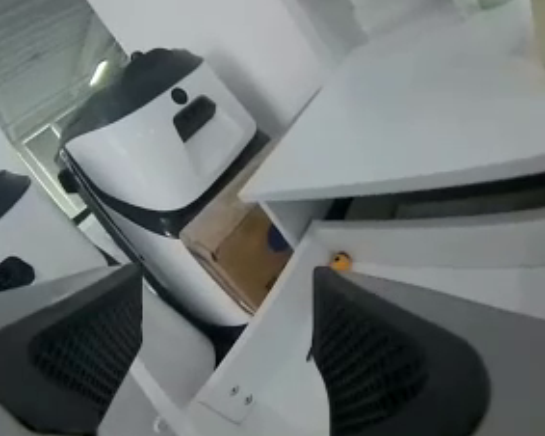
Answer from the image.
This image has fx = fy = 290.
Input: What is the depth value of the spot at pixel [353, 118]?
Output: Roughly 38.1cm.
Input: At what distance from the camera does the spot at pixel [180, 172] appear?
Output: It's 73.4cm away.
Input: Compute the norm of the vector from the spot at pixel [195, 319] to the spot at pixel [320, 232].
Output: The distance is about 74.8cm.
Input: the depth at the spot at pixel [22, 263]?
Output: Around 50.1cm.
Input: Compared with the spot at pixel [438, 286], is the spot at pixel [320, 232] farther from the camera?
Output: Yes
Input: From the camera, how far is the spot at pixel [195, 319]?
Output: Its depth is about 103.8cm.
